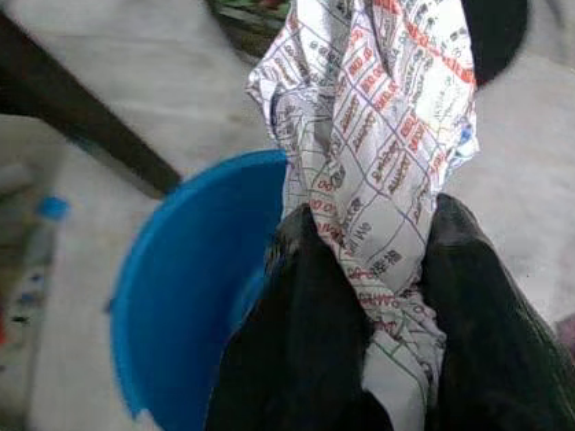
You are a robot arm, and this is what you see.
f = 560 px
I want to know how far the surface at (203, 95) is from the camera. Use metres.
0.772

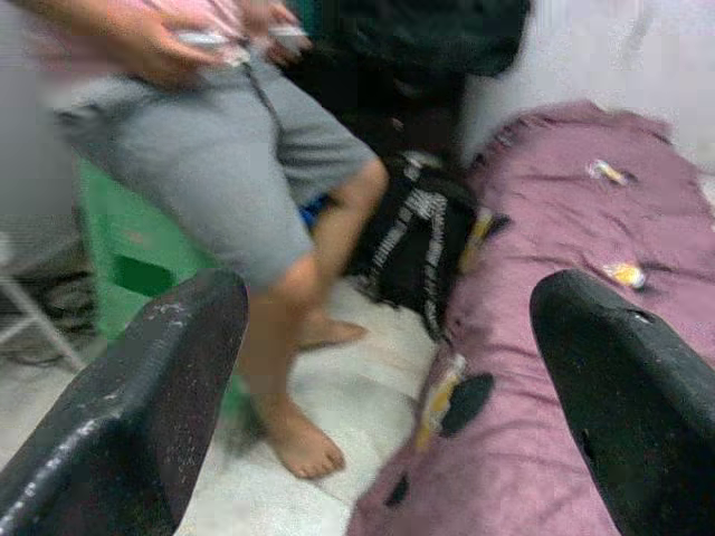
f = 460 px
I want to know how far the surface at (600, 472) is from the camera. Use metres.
0.078

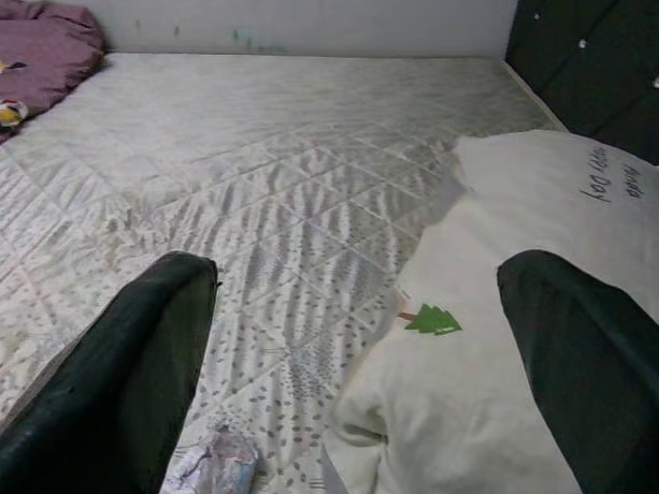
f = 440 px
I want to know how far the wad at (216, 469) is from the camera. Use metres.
0.393

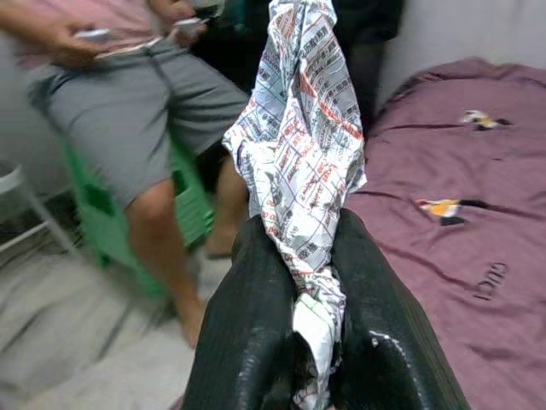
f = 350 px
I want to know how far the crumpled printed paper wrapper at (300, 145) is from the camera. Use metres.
0.077

